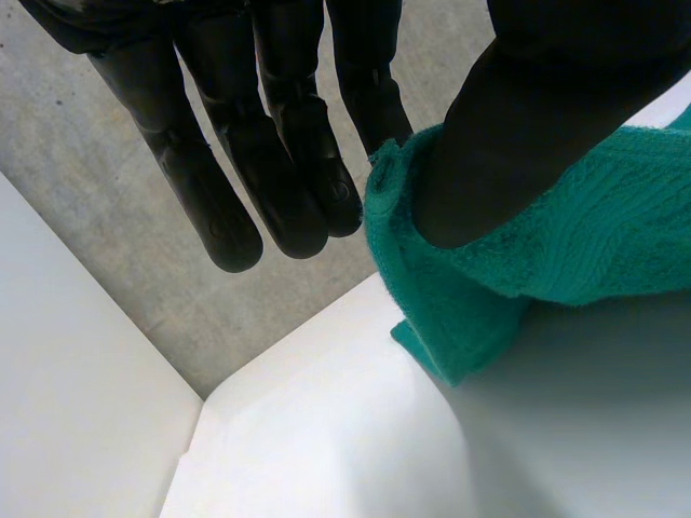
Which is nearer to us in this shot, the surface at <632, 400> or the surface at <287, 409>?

surface at <632, 400>

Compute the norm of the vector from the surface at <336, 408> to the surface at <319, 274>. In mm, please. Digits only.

314

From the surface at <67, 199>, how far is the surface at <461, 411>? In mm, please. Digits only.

612

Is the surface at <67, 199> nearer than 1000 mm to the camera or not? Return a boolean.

True

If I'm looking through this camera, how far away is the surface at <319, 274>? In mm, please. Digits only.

691

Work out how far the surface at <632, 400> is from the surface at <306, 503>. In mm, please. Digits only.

227

